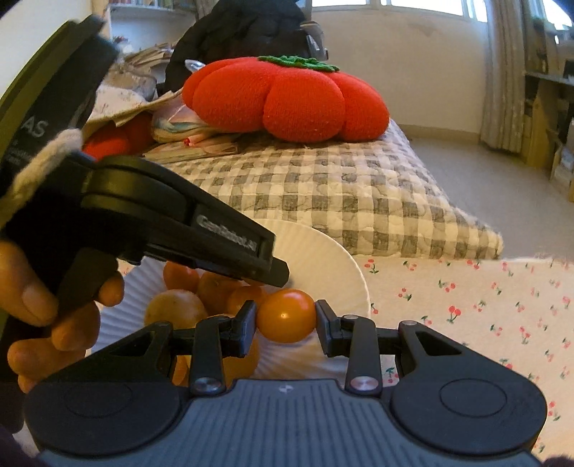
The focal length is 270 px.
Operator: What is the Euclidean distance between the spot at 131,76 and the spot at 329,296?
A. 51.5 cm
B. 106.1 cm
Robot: B
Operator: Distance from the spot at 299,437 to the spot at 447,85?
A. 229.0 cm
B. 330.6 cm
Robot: A
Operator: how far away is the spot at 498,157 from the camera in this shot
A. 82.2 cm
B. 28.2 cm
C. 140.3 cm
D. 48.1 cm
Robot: C
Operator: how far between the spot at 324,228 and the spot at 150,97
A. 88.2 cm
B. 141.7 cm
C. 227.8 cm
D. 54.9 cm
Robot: A
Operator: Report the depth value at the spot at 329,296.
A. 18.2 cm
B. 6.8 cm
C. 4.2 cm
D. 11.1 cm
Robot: A
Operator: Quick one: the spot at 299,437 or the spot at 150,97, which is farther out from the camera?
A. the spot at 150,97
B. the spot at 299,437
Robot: A
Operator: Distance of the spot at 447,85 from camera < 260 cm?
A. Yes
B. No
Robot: A
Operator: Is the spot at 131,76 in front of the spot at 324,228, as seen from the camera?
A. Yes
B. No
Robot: B
